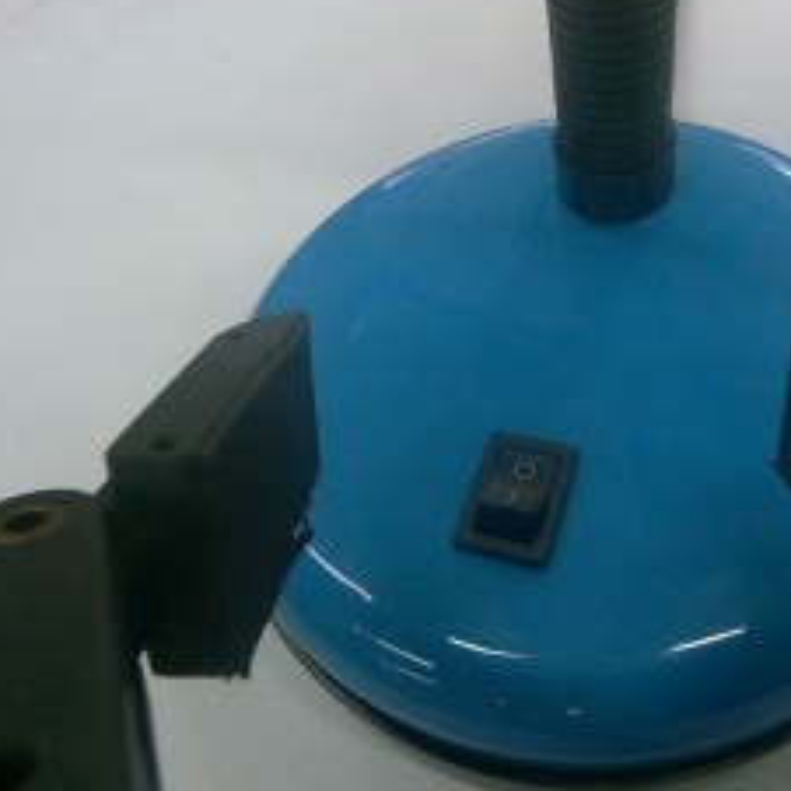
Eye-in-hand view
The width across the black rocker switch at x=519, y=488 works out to fourteen millimetres.
